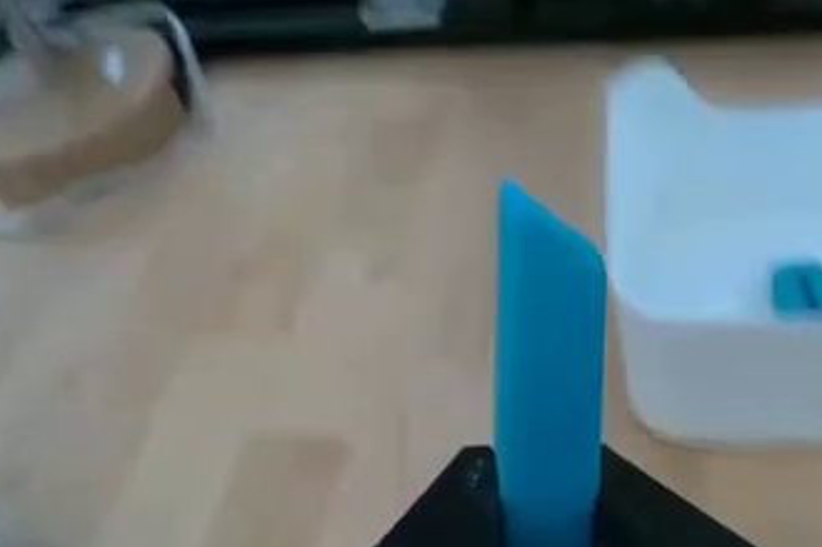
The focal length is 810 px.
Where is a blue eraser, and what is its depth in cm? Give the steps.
Pixel: (550, 263)
Edges: (496, 432), (601, 435)
Apparent size = sqrt((601 - 496)^2 + (435 - 432)^2) = 105 px
Physical size: about 1.1 cm
Depth = focal length * physical size / apparent size = 810 * 1.1 / 105 = 8.5 cm
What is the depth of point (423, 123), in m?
0.462
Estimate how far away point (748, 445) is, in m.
0.299
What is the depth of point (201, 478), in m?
0.334
